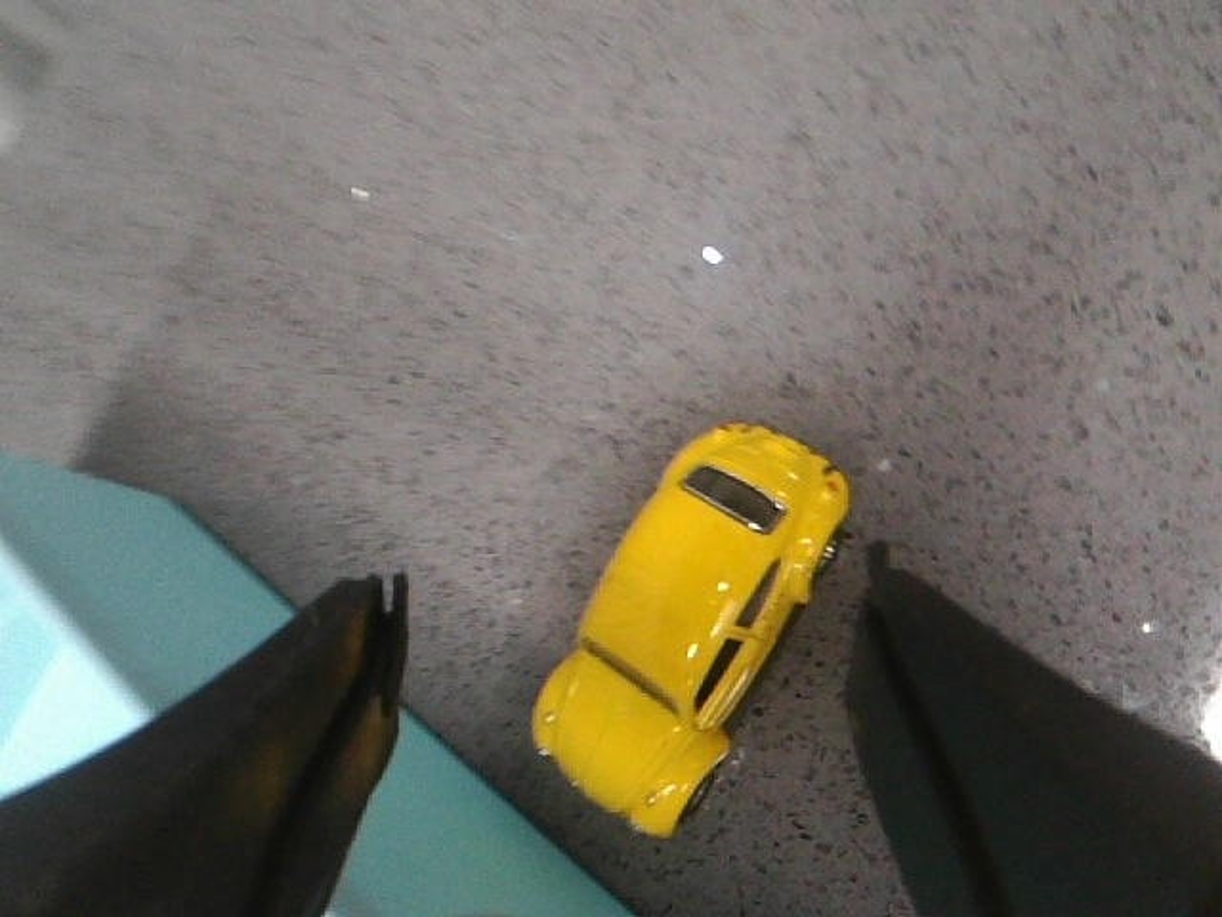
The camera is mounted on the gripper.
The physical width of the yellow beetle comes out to 0.04 m.
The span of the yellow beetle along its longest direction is 0.10 m.
